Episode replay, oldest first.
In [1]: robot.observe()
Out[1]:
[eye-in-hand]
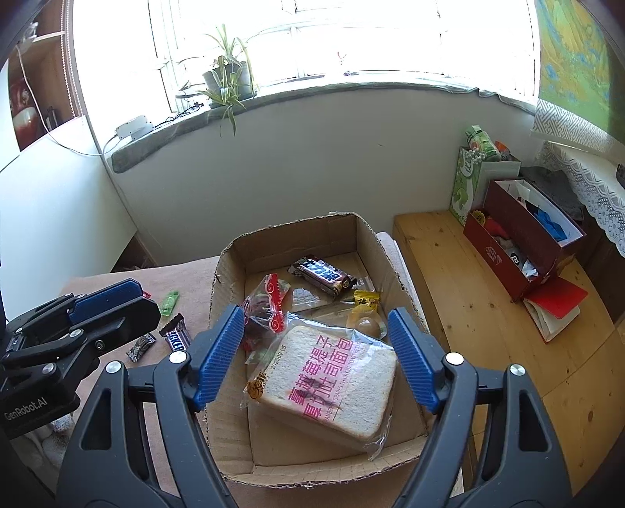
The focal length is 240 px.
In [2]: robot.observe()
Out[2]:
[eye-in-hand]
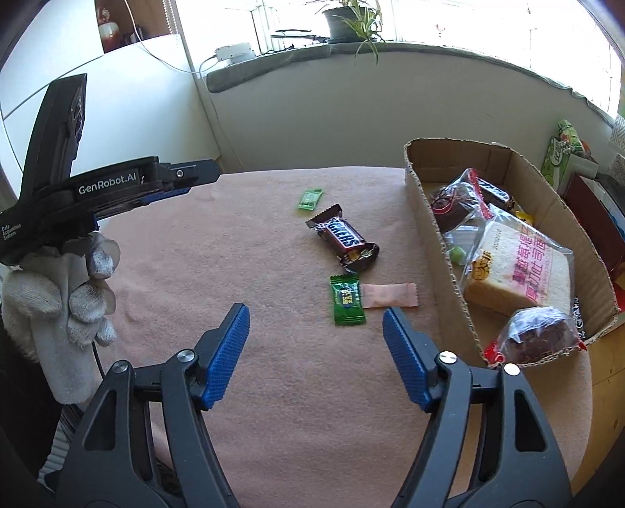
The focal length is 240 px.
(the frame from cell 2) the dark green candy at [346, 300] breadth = 23 millimeters
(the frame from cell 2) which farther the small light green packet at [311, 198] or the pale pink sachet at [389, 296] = the small light green packet
